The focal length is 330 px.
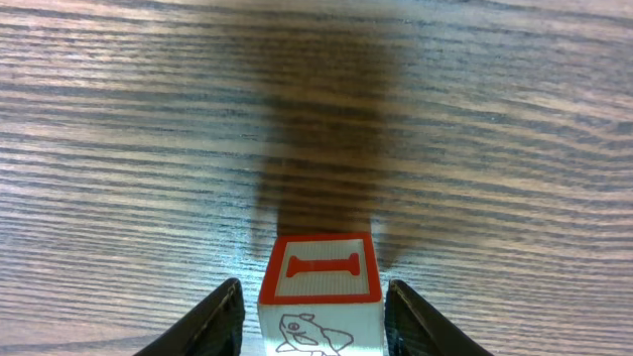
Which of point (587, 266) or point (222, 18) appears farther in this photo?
point (587, 266)

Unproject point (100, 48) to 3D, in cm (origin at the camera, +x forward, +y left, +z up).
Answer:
(8.5, 5.7, 3.4)

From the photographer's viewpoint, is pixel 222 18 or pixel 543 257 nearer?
pixel 222 18

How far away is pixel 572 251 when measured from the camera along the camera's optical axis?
0.331 ft

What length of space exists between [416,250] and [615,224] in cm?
5.8

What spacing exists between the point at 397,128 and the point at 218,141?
0.050m

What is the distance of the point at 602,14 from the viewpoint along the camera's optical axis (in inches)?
3.02

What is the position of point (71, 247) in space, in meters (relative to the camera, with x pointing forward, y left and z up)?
(0.110, 0.084, -0.024)

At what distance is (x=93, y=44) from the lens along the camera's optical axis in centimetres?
8.5

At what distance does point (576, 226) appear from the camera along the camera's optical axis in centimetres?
9.7

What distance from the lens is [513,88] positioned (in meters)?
0.084

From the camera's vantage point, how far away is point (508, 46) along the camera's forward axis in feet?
0.263

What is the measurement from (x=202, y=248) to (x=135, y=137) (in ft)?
0.132

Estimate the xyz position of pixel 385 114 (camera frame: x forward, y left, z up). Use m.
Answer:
(0.088, -0.019, 0.017)

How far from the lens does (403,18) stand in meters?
0.079

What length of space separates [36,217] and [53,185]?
0.015 metres

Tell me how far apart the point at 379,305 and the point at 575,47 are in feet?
0.257

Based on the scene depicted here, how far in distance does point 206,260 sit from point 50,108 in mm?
64

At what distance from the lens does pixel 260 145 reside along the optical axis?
93mm

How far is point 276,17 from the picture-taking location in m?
0.080
